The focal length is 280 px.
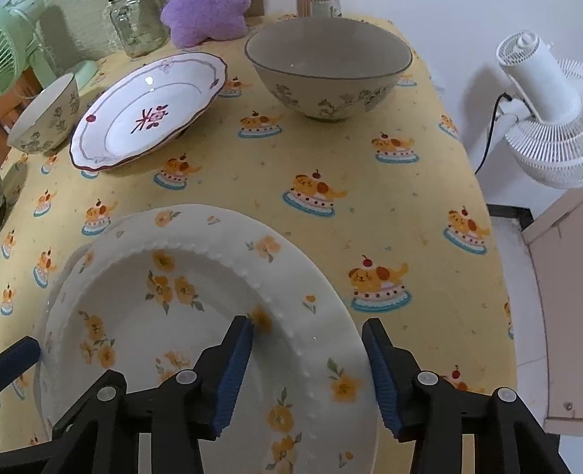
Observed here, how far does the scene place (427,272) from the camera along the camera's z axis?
0.16 meters

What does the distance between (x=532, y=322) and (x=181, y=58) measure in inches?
51.97

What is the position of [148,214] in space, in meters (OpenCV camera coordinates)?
(-0.081, -0.013, 0.141)

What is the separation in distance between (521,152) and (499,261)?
35.8 centimetres

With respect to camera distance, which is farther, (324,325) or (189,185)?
(189,185)

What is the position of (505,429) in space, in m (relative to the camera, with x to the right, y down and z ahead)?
(0.056, 0.050, 0.043)

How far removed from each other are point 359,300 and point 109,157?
0.785 ft

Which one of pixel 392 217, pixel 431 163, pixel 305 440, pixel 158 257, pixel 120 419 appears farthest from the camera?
pixel 431 163

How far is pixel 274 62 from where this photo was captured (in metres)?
0.20

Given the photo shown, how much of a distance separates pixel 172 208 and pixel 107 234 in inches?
1.90

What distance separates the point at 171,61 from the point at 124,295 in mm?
271

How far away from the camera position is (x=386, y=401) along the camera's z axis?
0.08 metres

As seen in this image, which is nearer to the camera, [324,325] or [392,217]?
[324,325]

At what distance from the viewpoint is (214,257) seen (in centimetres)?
12.4

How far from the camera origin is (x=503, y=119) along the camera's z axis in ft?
1.16

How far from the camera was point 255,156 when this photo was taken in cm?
21.3

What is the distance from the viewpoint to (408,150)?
20.9 cm

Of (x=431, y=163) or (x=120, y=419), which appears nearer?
(x=120, y=419)

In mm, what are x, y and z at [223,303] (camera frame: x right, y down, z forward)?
(-34, 32, 130)

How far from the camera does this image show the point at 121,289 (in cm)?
13.6

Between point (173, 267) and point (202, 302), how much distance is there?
0.92 inches

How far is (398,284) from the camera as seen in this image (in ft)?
0.53

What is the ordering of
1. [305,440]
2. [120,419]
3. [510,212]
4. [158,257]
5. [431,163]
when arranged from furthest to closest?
[510,212]
[431,163]
[158,257]
[305,440]
[120,419]
